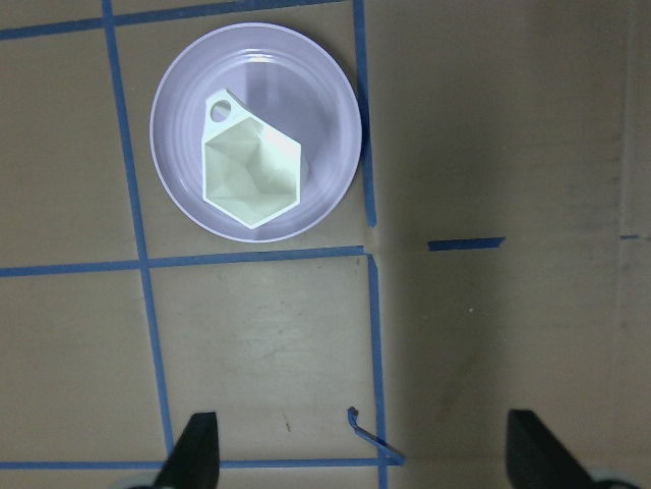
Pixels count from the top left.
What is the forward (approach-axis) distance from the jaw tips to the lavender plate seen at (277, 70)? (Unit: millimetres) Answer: about 302 millimetres
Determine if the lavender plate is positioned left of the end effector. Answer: yes
